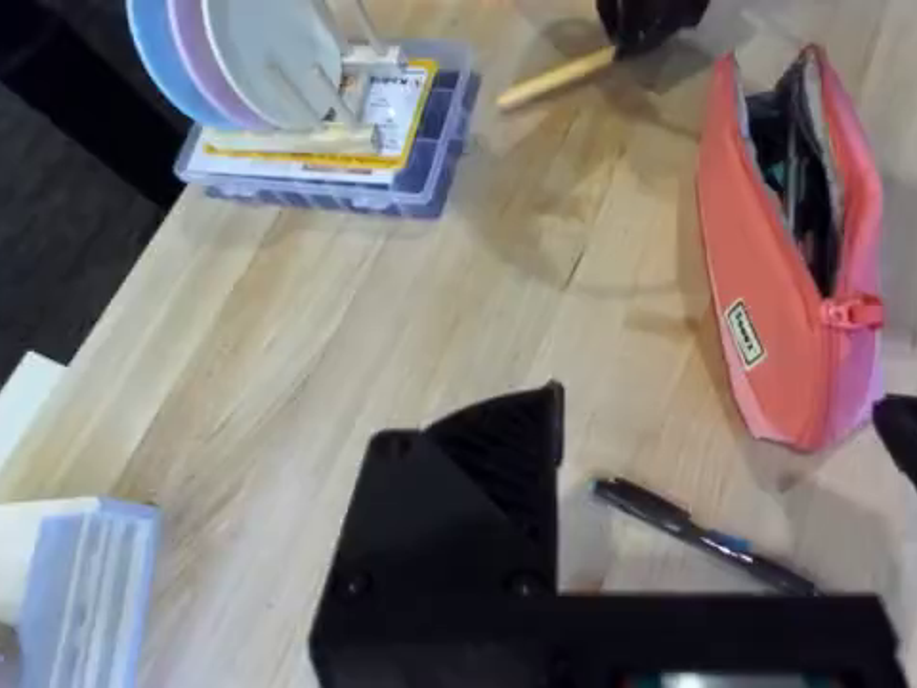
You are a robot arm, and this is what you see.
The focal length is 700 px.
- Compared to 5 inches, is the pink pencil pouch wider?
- no
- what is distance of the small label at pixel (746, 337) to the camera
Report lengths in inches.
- 15.2 inches
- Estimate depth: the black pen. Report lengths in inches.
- 15.5 inches
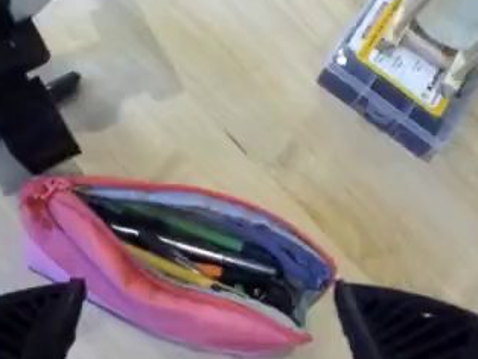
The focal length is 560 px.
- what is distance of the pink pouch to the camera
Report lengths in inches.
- 14.5 inches
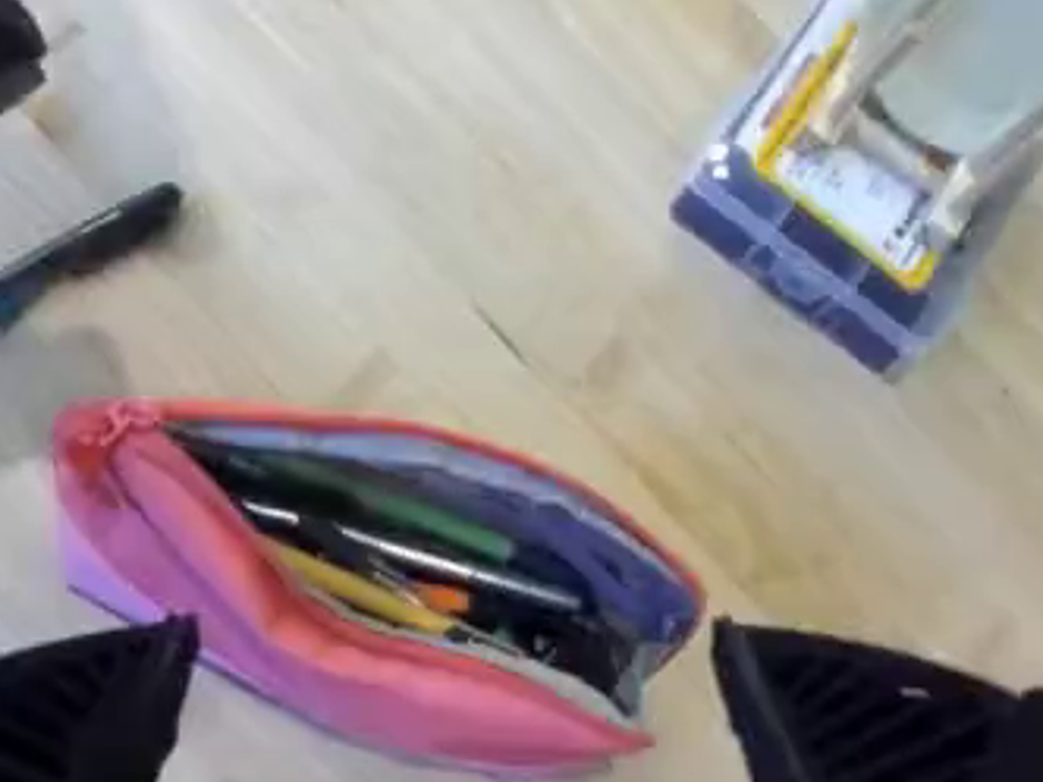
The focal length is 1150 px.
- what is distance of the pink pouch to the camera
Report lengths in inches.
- 14.5 inches
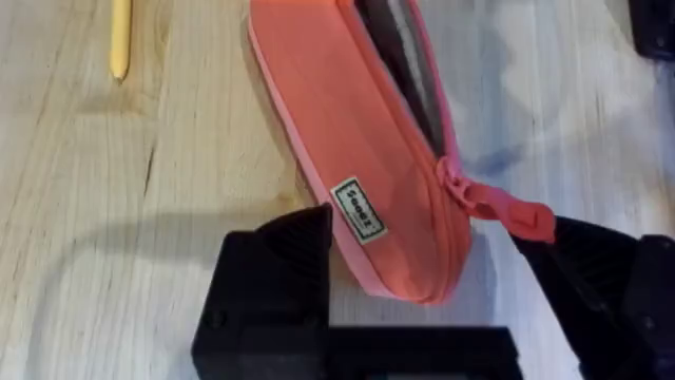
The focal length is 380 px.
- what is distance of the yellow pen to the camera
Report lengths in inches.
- 9.6 inches
